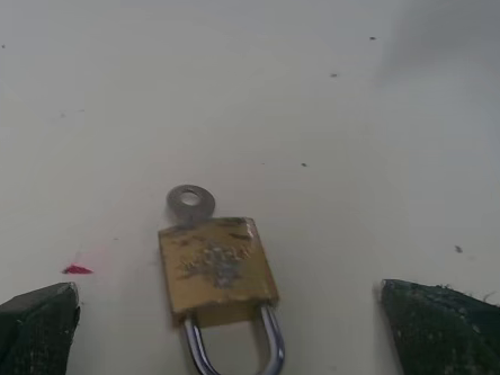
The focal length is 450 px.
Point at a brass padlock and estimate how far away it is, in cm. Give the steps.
Position in the image: (221, 284)
Edges: (169, 298), (272, 278)
Size in pixels = √((272 − 169)² + (298 − 278)²) = 105 px
Actual size ≈ 2.3 cm
Distance from the camera = focal length × actual size / size in pixels = 450 × 2.3 / 105 = 9.9 cm
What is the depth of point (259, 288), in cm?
9.6
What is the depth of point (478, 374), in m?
0.068
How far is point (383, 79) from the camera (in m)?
0.155
